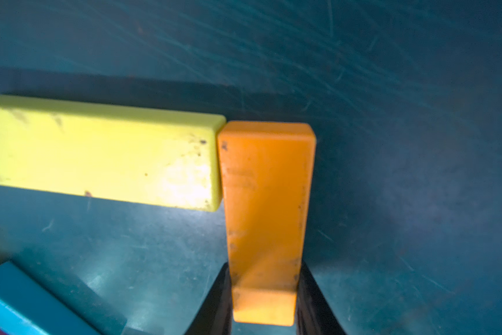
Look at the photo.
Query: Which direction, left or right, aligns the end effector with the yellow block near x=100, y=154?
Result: left
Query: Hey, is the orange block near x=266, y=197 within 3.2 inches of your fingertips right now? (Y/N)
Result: Y
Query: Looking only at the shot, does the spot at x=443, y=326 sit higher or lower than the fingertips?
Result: lower
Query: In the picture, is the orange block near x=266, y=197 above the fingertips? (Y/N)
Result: Y
